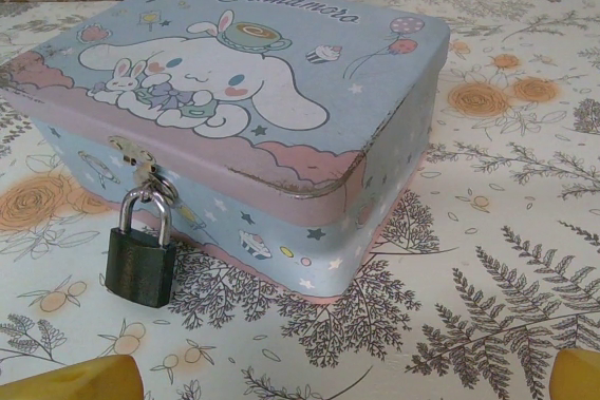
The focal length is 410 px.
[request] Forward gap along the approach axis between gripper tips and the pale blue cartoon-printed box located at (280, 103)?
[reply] about 9.0 centimetres
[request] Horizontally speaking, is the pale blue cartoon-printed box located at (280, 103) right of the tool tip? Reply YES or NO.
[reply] NO
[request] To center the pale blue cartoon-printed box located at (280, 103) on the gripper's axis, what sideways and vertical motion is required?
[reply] left: 2.3 centimetres, then up: 4.4 centimetres
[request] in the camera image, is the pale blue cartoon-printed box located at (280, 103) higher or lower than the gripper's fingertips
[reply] higher
